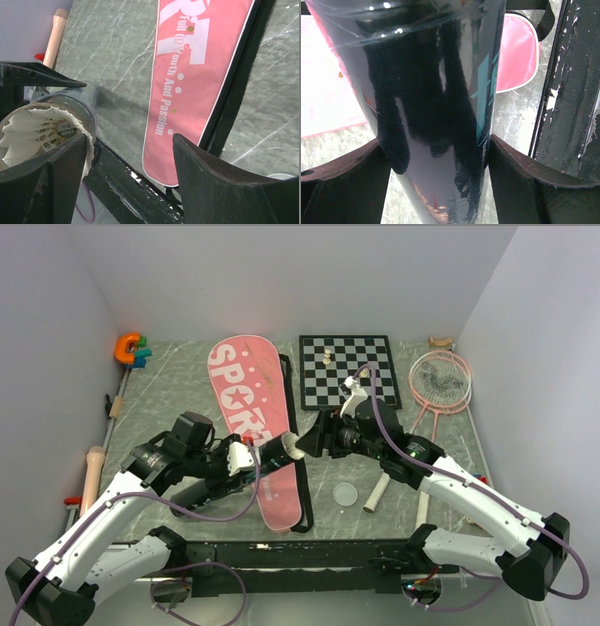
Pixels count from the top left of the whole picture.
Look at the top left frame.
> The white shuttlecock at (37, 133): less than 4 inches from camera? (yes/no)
no
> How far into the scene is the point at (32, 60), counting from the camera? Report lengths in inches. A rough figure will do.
26
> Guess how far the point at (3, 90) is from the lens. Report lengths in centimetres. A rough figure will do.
21
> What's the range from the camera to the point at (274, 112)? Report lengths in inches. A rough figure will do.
12
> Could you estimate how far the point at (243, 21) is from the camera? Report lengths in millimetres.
318
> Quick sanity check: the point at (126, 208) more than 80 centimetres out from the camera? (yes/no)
no
